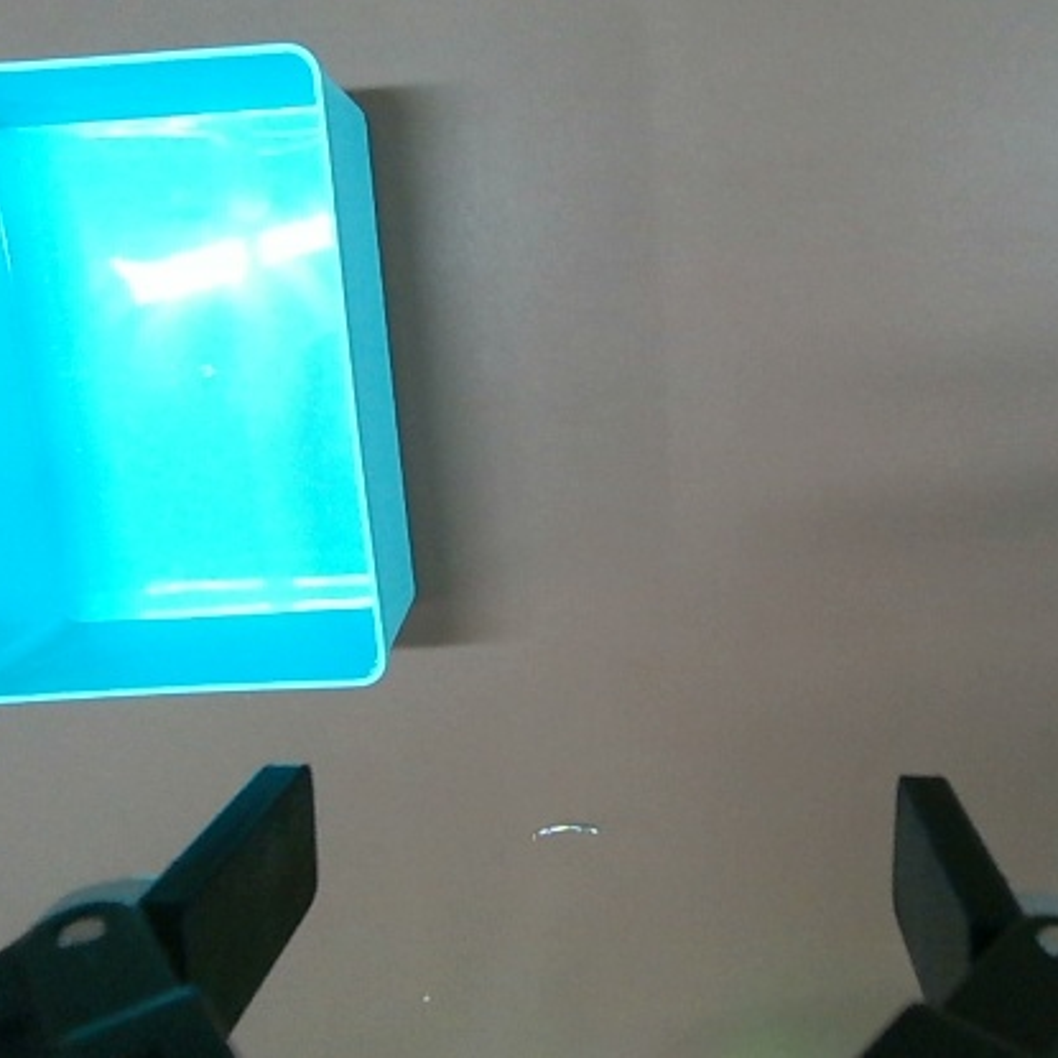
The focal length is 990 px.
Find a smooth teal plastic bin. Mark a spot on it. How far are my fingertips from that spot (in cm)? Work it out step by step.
Where the fingertips would meet: at (606, 830), depth: about 16.4 cm
Smooth teal plastic bin: at (113, 256), depth: about 57.6 cm
Ahead = object depth - fingertip depth = 57.6 - 16.4 = 41.2 cm
Right of the fingertips: about -31.6 cm
Down from the fingertips: about -18.0 cm
Total distance = sqrt(ahead^2 + right^2 + down^2) = sqrt(41.2^2 + (-31.6)^2 + (-18.0)^2) = 55.0 cm
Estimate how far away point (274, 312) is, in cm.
58.3
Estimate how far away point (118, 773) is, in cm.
63.4
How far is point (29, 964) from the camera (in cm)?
10.1
